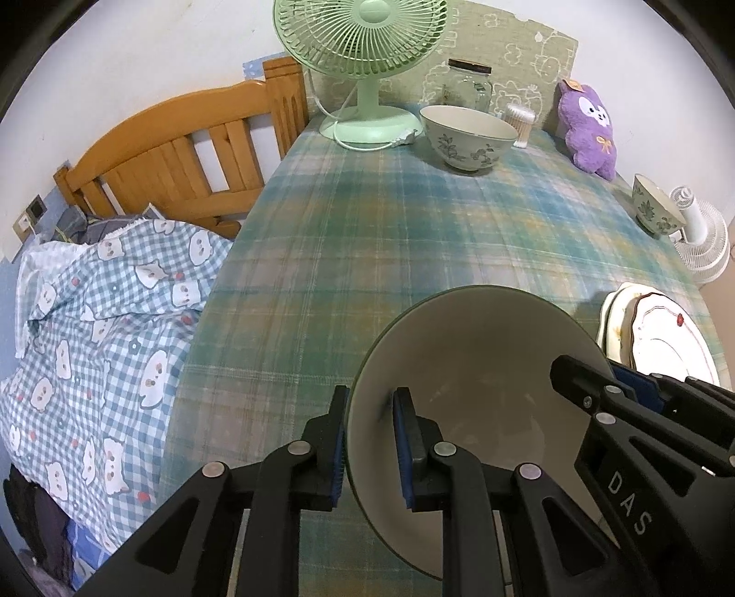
The scene depth at the spot at pixel (209, 351) is 183 mm.
Along the camera's viewing axis, the spot at pixel (323, 351) is 184 mm out.
The scene depth at the spot at pixel (163, 476) is 132 mm.
Measured point to point, the spot at pixel (209, 351) and the spot at pixel (561, 429) are 232 mm apart.
The image puts the spot at pixel (561, 429) at a depth of 116 mm.
Of the spot at pixel (271, 513) and the spot at pixel (282, 124), the lower depth value goes to the spot at pixel (271, 513).
